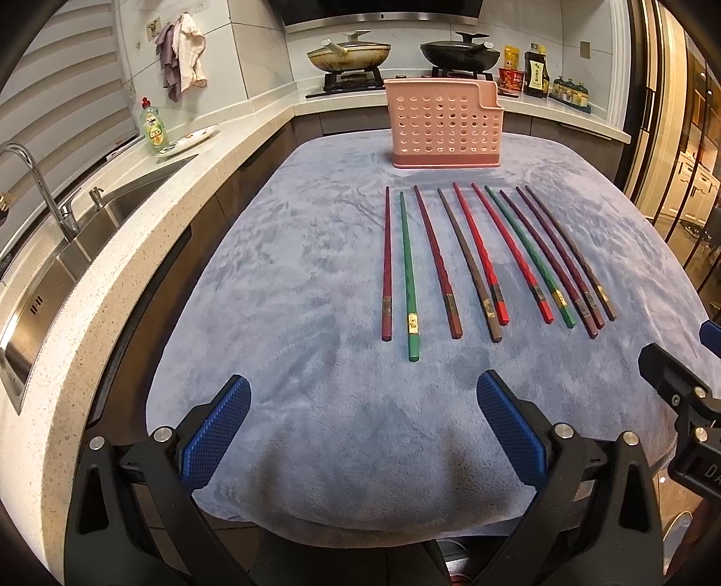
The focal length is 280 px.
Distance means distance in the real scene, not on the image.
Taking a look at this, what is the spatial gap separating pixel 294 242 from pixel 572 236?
33.3cm

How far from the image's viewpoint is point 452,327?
0.672 ft

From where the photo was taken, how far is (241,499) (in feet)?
0.443

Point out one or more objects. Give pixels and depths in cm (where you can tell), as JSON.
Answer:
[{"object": "blue-grey cloth", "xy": [293, 316], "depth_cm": 23.5}, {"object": "pink perforated utensil holder", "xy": [445, 124], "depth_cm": 34.5}, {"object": "steel sink", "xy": [68, 252]}]

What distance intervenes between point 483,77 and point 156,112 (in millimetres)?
1226

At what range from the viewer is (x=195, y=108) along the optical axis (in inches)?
26.54

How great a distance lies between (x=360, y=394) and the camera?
0.182 metres

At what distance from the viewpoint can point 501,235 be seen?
27.3cm

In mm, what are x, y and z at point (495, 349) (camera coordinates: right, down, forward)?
(101, 43, 188)

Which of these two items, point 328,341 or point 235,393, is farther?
point 328,341

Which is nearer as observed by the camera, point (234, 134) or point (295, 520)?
point (295, 520)

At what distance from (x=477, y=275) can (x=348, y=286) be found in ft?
0.387

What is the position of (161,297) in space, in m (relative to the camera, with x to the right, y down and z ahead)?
(-0.255, 0.006, 0.287)

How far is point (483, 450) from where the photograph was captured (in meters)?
0.142

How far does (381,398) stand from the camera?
178 mm

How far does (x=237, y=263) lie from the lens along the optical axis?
297 mm

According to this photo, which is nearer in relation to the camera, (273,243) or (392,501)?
(392,501)

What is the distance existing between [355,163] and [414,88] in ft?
0.567
